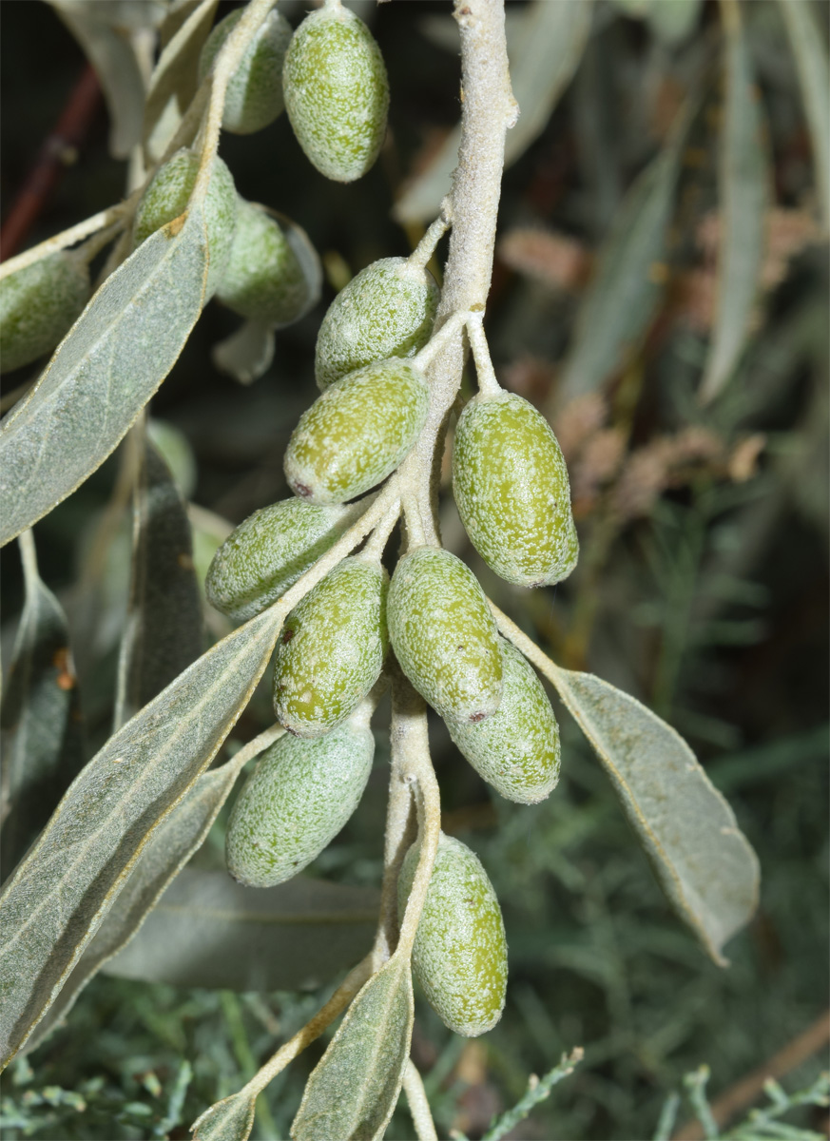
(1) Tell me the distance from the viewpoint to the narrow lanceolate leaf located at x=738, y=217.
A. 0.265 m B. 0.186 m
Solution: B. 0.186 m
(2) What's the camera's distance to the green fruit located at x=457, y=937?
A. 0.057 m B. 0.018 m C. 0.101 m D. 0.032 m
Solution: C. 0.101 m
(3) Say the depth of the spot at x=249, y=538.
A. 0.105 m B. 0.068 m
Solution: A. 0.105 m
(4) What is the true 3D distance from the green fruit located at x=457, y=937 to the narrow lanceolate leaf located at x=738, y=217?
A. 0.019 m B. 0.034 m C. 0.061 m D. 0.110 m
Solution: D. 0.110 m
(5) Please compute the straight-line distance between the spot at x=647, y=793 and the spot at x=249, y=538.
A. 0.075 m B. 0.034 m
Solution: B. 0.034 m
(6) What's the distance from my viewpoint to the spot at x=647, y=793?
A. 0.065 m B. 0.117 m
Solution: B. 0.117 m
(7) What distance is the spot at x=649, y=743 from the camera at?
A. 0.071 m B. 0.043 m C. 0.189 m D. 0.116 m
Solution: D. 0.116 m
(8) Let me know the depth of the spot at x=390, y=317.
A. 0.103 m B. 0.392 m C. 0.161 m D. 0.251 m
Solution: A. 0.103 m
